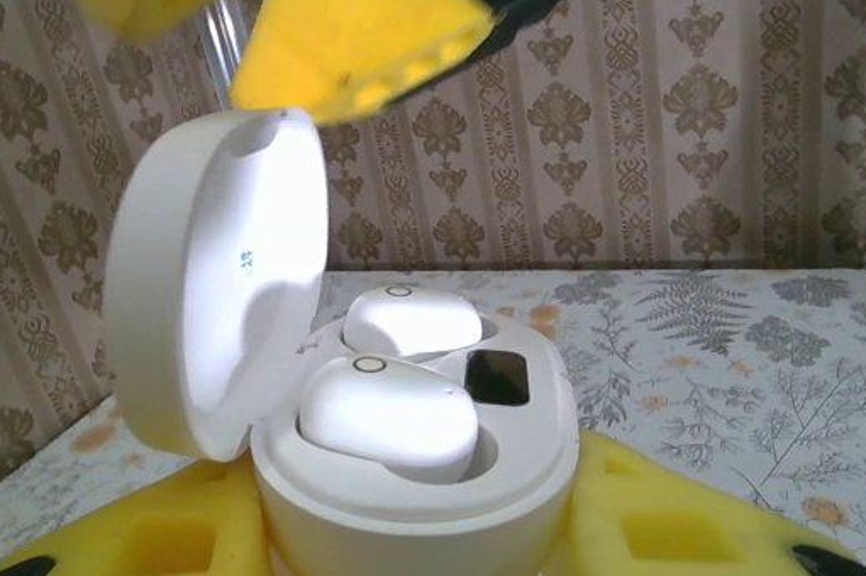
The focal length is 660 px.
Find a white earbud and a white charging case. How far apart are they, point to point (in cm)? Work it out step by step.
White earbud: pixel (390, 412), depth: about 7.1 cm
White charging case: pixel (221, 227), depth: about 8.5 cm
Difference across the image: about 3.0 cm
Depth difference = 8.5 - 7.1 = 1.4 cm
Straight-line distance = sqrt(difference across the image^2 + depth difference^2) = sqrt(3.0^2 + 1.4^2) = 3.3 cm
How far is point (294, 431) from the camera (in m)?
0.074
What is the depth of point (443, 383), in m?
0.076
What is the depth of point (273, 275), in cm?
10.0
